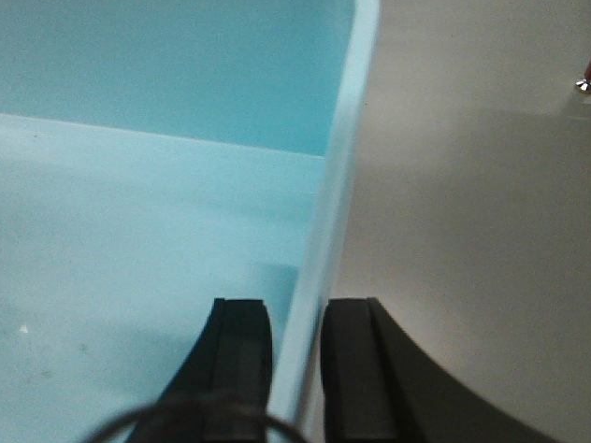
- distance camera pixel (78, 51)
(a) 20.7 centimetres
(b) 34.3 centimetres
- (a)
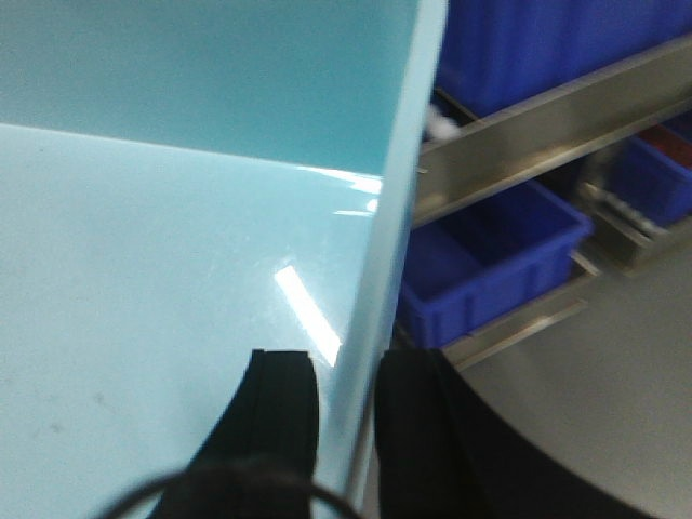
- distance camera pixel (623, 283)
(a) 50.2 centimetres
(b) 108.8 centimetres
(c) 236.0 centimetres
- (b)
